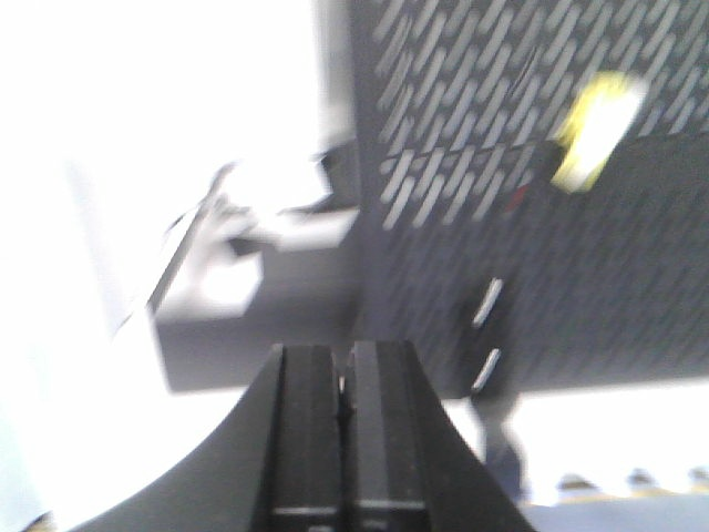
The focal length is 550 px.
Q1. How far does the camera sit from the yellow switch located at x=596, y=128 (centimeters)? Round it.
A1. The yellow switch located at x=596, y=128 sits about 28 centimeters away.

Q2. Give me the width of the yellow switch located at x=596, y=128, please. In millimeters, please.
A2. 31 millimeters wide.

